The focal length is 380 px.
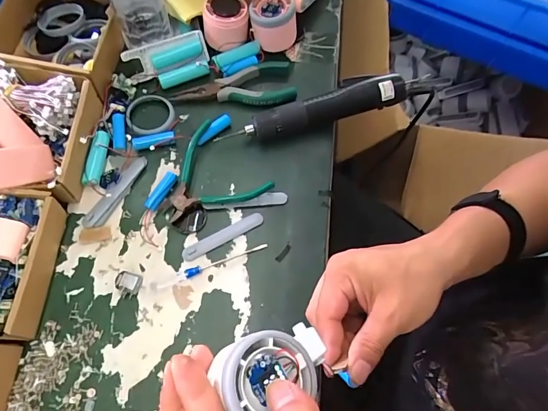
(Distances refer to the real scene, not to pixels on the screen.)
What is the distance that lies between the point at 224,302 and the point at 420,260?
0.199 metres

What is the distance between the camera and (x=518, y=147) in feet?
2.025

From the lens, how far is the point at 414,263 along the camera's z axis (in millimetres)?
308

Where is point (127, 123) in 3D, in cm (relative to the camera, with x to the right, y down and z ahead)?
(-17.8, -10.0, 46.6)

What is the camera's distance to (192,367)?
0.221 meters

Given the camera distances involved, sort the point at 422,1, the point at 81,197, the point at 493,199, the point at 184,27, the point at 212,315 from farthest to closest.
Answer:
the point at 422,1
the point at 184,27
the point at 81,197
the point at 212,315
the point at 493,199

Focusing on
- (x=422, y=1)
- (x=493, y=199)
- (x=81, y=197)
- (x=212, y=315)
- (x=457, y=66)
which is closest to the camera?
(x=493, y=199)

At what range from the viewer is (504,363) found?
27.5 centimetres

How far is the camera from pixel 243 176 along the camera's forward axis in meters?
0.452

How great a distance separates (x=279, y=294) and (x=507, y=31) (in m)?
0.570

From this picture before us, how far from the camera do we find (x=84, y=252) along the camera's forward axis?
0.409 meters

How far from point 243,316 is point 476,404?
217 mm

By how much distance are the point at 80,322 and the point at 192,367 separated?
217 mm

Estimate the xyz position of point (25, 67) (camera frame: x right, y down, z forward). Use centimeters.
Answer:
(-28.3, -15.7, 43.8)

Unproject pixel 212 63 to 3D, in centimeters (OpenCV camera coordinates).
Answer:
(-8.0, -18.6, 50.4)

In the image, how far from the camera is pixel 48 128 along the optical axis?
0.417 metres

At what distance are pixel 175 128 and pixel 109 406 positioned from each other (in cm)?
30.6

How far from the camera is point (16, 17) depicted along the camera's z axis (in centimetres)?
49.8

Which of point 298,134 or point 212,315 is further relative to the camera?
point 298,134

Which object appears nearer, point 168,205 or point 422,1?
point 168,205

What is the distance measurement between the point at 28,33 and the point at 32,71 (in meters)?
0.101

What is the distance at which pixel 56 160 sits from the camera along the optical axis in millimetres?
428

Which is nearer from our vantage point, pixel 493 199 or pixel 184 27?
pixel 493 199
